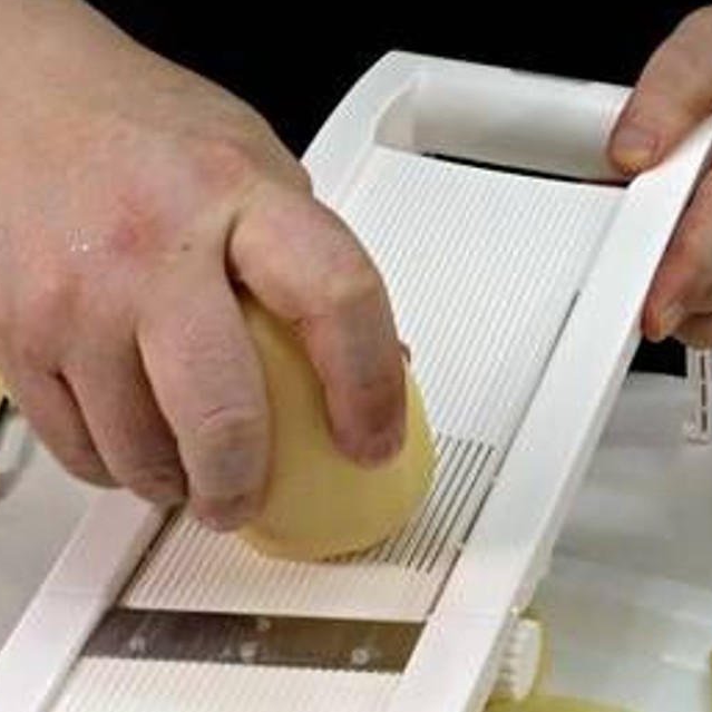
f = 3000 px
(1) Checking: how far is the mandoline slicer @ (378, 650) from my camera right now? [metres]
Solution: Approx. 0.929 metres
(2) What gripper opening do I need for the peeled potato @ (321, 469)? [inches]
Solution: Approx. 2.6 inches
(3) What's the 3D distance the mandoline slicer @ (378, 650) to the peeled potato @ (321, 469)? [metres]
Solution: Approx. 0.067 metres
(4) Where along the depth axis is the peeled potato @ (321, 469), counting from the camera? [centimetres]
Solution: Approx. 89.5 centimetres
